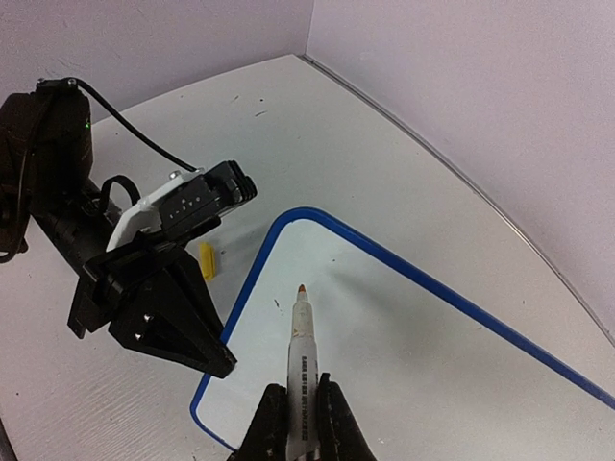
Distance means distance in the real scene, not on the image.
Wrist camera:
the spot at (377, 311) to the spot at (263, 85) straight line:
51.4 centimetres.
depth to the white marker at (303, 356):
10.0 centimetres.
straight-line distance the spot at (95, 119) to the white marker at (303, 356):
55.4 centimetres.
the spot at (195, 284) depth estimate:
21.0 centimetres.
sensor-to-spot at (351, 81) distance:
63.0 centimetres.
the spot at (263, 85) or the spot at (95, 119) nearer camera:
The spot at (95, 119).
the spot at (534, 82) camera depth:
34.6 centimetres.
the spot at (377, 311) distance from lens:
16.0 centimetres.
